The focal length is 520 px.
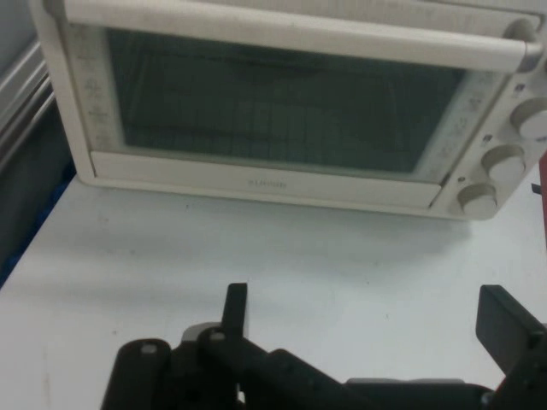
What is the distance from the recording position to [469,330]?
55.7cm

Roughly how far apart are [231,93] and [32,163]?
472mm

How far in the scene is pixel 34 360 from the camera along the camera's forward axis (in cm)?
49.4

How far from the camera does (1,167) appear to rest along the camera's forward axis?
2.356 ft

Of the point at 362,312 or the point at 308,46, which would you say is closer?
the point at 308,46

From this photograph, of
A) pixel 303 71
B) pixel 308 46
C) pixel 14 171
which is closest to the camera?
pixel 308 46

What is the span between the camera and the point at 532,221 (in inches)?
26.03

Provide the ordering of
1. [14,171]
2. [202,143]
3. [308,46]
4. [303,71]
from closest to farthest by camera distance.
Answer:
[308,46] → [303,71] → [202,143] → [14,171]

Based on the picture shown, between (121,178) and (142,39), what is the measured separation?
20.0 centimetres

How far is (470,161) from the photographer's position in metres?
0.544

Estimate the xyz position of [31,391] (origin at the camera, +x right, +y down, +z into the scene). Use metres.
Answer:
(-0.222, 0.172, 0.477)

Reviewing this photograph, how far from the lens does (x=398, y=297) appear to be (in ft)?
1.882

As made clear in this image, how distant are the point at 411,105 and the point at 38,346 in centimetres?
42.6

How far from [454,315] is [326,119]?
257 millimetres

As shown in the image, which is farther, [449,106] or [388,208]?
[388,208]

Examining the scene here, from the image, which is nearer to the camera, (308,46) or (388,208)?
(308,46)

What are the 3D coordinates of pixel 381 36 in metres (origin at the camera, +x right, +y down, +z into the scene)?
(0.079, -0.124, 0.383)

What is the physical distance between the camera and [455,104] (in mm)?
489

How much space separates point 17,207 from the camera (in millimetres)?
815

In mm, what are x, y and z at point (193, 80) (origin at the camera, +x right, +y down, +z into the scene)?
(-75, -116, 486)

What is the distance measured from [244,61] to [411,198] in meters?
0.258

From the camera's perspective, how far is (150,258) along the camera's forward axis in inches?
22.62

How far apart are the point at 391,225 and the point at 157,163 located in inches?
11.38
